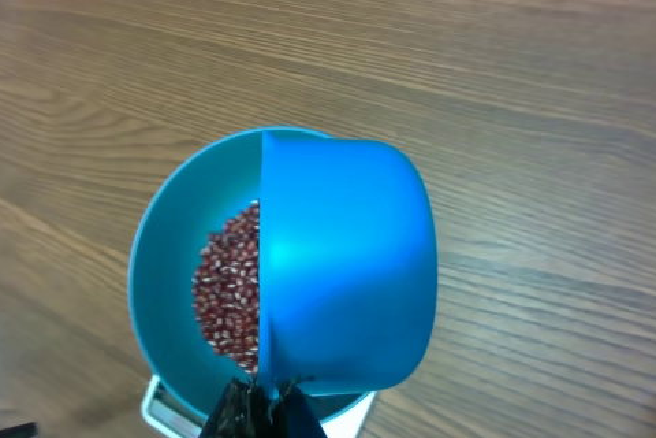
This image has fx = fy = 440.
<question>How far off is the scale at x=171, y=418 from the hand's fingertips (cm)? A rough figure will do. Answer in JSON.</question>
<answer>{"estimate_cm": 27}</answer>
